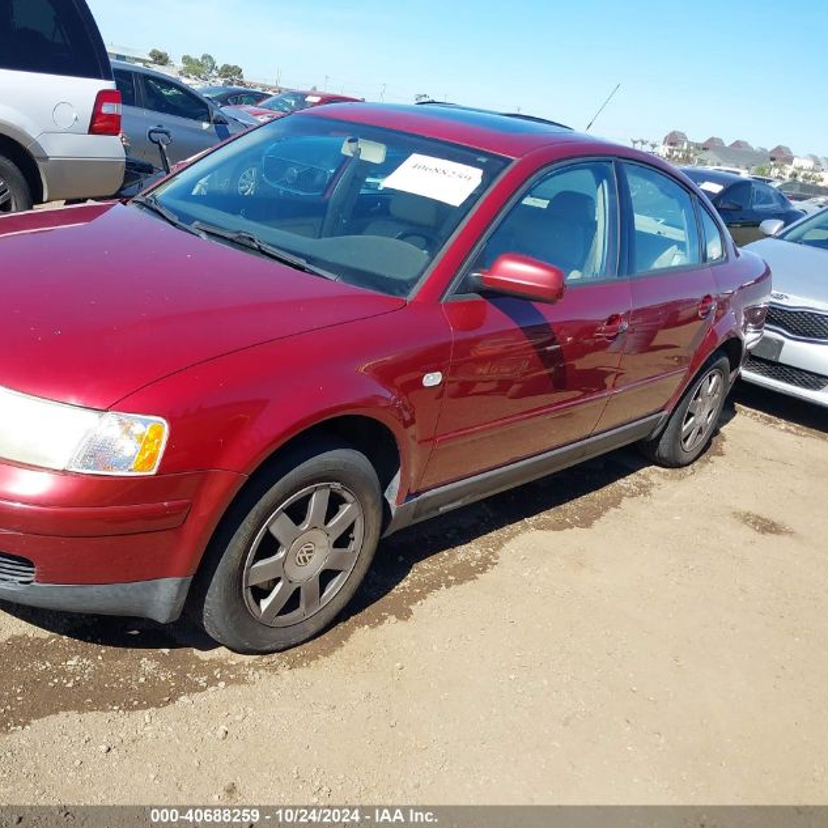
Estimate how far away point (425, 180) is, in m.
3.44
